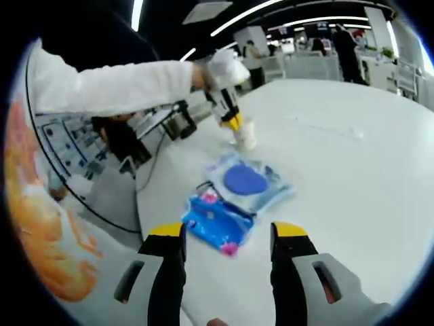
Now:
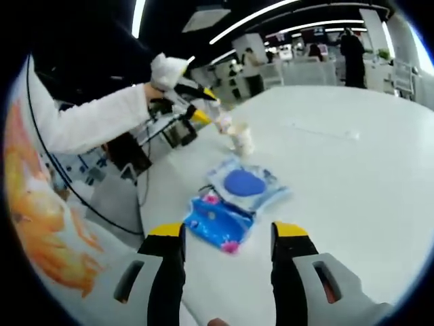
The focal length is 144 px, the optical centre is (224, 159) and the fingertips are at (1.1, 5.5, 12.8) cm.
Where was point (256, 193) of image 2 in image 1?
[257, 192]
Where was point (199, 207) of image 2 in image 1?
[196, 206]
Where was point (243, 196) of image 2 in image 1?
[243, 195]
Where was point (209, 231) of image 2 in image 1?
[207, 231]
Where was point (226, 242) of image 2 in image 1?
[225, 244]
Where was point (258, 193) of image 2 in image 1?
[259, 192]
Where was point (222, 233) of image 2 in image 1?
[221, 234]
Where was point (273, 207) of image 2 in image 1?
[275, 207]
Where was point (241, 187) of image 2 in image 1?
[241, 185]
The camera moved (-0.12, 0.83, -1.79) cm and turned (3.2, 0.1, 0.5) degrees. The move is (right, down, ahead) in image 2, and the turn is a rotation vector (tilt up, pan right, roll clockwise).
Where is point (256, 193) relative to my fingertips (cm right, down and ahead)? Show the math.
Match in image 1: (257, 192)
Lens distortion: small
Without the rotation = (257, 192) rotated by (-3.2, -0.1, -0.5) degrees = (258, 200)
Disparity in y = 200 - 193 = 7 px, too small to triangulate
Depth ≈ 27.8 cm
Right of the camera ≈ 6.5 cm
Down from the camera ≈ 6.9 cm
Offset = (right, down, depth) - fingertips = (6.5, 6.9, 27.8) - (1.1, 5.5, 12.8) = (5.4, 1.4, 15.0) cm
Between the fingers? no
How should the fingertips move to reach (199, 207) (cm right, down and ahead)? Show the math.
Match in image 1: (196, 206)
Lens distortion: small
Without the rotation = (196, 206) rotated by (-3.2, -0.1, -0.5) degrees = (196, 215)
Disparity in y = 215 - 207 = 8 px, too small to triangulate
Depth ≈ 27.1 cm
Right of the camera ≈ -5.0 cm
Down from the camera ≈ 9.5 cm
Offset = (right, down, depth) - fingertips = (-5.0, 9.5, 27.1) - (1.1, 5.5, 12.8) = (-6.1, 4.0, 14.3) cm
Between the fingers? no
